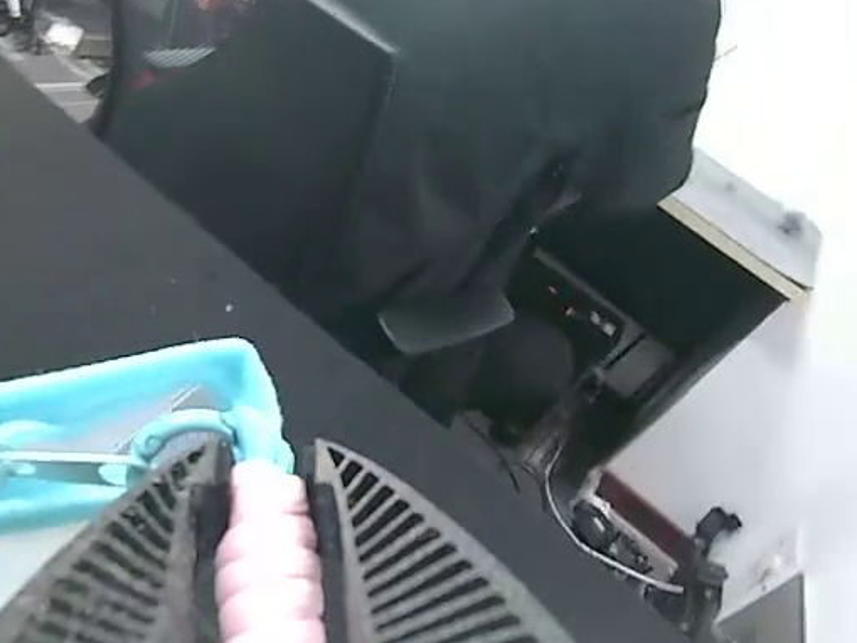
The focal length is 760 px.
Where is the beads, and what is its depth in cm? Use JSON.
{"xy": [266, 583], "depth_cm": 11.3}
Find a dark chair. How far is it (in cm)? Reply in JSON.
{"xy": [250, 103], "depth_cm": 67.1}
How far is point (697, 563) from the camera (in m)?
1.325
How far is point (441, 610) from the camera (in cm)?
8.9
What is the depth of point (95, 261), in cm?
48.5
